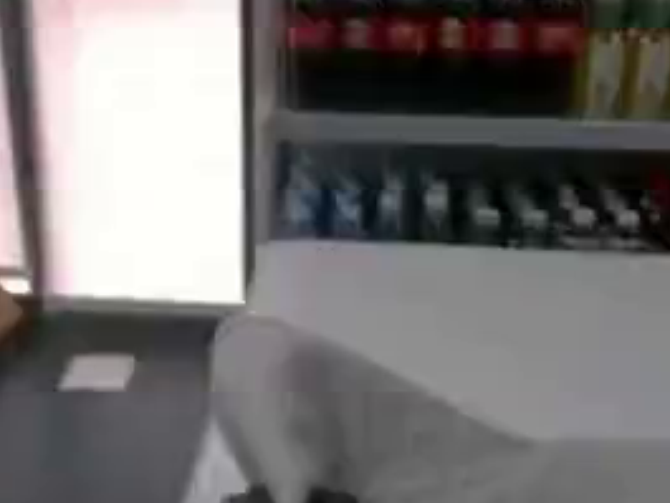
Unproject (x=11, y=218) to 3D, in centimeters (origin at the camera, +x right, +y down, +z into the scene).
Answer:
(-84.2, -8.6, 208.8)

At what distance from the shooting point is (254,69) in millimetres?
1191

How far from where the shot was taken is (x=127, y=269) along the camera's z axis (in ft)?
7.001

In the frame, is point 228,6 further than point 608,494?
Yes

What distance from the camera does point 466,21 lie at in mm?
1266

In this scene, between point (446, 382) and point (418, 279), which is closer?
point (446, 382)

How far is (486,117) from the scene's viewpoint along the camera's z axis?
4.201ft

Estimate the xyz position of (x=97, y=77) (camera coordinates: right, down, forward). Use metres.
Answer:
(-0.571, -0.415, 1.960)

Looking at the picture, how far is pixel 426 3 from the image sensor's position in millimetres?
1265

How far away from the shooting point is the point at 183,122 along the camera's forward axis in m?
1.994

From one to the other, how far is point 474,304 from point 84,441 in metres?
1.395

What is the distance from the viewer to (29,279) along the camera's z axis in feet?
6.939

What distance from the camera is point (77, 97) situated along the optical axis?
197.8 cm

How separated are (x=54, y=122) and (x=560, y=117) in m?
1.243

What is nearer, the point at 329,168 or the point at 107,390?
the point at 329,168

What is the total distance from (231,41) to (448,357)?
63.81 inches

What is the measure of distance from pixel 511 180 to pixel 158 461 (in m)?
0.870

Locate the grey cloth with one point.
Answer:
(489, 458)
